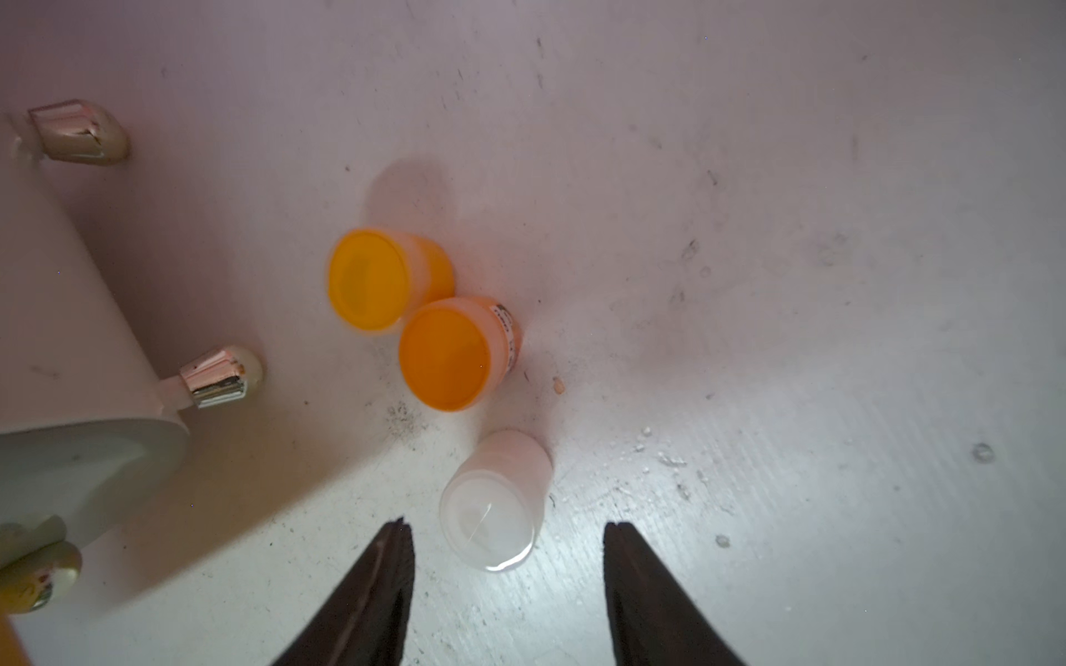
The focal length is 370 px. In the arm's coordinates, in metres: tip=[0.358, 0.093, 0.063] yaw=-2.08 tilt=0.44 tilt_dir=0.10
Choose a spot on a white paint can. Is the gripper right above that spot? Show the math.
White paint can: at (490, 506)
Going straight down, the gripper lands at: (539, 489)
Error right in the picture ~ -0.015 m
Error up in the picture ~ -0.005 m
Picture right, in the arm's axes = (cos(yaw), sin(yaw)) = (cos(-2.08), sin(-2.08)) = (-0.487, -0.873)
Picture up, in the arm's axes = (-sin(yaw), cos(yaw)) = (0.873, -0.487)
Move = error right * picture right + error up * picture up = -0.015 * (-0.487, -0.873) + (-0.005) * (0.873, -0.487) = (0.003, 0.016) m
New position = tip + move = (0.358, 0.093) + (0.003, 0.016) = (0.361, 0.109) m
Distance to move = sqrt(0.003**2 + 0.016**2) = 0.016 m
Lined up (within 0.02 m)? 0.016 < 0.02, so yes
